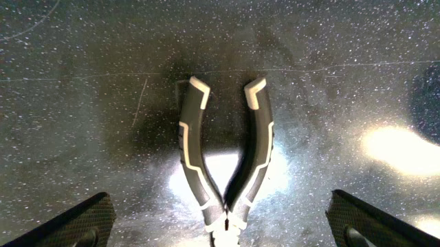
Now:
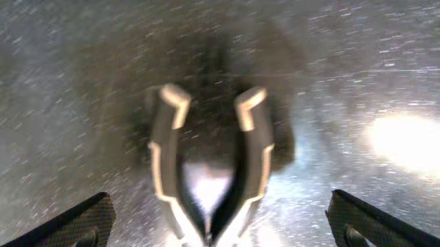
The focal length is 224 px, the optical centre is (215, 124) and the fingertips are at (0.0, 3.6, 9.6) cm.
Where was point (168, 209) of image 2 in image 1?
[194, 177]
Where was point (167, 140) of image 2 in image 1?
[194, 119]
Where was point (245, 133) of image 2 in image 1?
[254, 112]
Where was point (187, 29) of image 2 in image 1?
[206, 36]
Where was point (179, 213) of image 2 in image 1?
[204, 180]
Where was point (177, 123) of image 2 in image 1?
[203, 105]
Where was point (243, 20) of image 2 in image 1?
[247, 30]
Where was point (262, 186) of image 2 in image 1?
[268, 155]
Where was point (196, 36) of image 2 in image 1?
[212, 42]
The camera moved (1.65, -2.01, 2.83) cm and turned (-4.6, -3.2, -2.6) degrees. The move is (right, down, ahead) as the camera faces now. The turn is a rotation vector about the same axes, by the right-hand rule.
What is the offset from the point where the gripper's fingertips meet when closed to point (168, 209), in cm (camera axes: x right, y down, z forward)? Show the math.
In image 1: (194, 177)
Lens distortion: small
Without the rotation = (194, 177) rotated by (4.6, 3.2, 2.6) degrees = (205, 157)
Parallax in y = 157 - 209 = -52 px
Pixels from centre = 157 - 124 = 33 px
Depth = (focal length * move down - pixels from centre * move ahead) / parallax = (224 * (-2.01) - 33 * 2.83) / (-52) = (-450.24 - 93.39) / (-52) = -543.63 / (-52) = 10.5 cm
Right of the camera = (x - centre x) * depth / focal length = (168 - 215) * 10.5 / 224 = -2.2 cm
Down from the camera = (y - centre y) * depth / focal length = (209 - 124) * 10.5 / 224 = 4.0 cm
From the fingertips = (right, down, depth) - fingertips = (-2.2, 4.0, 10.5) - (0.0, 3.6, 9.6) = (-2.2, 0.4, 0.9) cm
Between the fingers? maybe
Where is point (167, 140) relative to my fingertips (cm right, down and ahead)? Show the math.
In image 1: (194, 119)
Lens distortion: small
Without the rotation = (194, 119) rotated by (4.6, 3.2, 2.6) degrees = (207, 100)
Parallax in x = 207 - 167 = 40 px
Pixels from centre = 207 - 215 = -8 px
Depth = (focal length * move right - pixels from centre * move ahead) / parallax = (224 * 1.65 - (-8) * 2.83) / 40 = (369.6 - (-22.64)) / 40 = 392.24 / 40 = 9.8 cm
Right of the camera = (x - centre x) * depth / focal length = (167 - 215) * 9.8 / 224 = -2.1 cm
Down from the camera = (y - centre y) * depth / focal length = (140 - 124) * 9.8 / 224 = 0.7 cm
From the fingertips = (right, down, depth) - fingertips = (-2.1, 0.7, 9.8) - (0.0, 3.6, 9.6) = (-2.1, -2.9, 0.2) cm
Between the fingers? no
